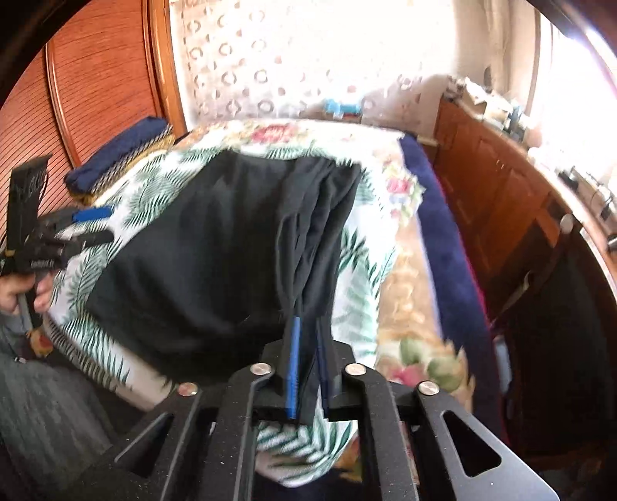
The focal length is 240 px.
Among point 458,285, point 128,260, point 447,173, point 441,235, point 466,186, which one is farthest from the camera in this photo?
point 447,173

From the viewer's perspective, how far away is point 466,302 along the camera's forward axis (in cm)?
45.5

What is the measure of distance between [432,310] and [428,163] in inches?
34.41

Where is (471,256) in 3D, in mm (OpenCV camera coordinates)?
(961, -38, 1191)

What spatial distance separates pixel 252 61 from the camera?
56.59 inches

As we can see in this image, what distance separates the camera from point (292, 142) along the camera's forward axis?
1094 millimetres

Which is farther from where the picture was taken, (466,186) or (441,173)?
(441,173)

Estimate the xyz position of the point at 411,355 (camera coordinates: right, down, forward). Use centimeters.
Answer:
(18.6, 16.9, 38.7)

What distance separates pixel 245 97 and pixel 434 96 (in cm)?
162.1

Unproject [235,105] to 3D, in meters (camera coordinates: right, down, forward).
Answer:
(-0.679, -1.436, 1.781)

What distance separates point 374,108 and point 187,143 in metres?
1.456

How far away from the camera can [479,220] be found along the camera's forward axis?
1.112 m

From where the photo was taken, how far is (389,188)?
0.817 m

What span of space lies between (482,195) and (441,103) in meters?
0.996

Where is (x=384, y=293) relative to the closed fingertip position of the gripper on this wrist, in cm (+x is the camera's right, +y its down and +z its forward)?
(15.9, 3.0, 36.3)

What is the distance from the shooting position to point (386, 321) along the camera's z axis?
0.443 m

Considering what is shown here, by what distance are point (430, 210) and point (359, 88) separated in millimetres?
1485

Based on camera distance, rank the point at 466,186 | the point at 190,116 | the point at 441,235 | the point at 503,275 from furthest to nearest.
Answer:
1. the point at 190,116
2. the point at 466,186
3. the point at 503,275
4. the point at 441,235

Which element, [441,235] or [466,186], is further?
[466,186]

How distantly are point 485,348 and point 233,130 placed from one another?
156.5cm

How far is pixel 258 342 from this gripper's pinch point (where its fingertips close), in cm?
8.8

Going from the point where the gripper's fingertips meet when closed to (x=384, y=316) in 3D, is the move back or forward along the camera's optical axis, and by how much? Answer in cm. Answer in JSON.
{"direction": "forward", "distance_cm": 32.3}

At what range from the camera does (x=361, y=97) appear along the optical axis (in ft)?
5.241

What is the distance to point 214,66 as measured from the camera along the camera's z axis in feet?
4.777

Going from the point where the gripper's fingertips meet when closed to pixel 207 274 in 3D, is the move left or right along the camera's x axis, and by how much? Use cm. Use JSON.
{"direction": "left", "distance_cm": 11.8}

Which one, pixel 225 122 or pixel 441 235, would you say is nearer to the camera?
pixel 441 235

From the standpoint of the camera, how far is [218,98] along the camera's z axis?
1.726 metres
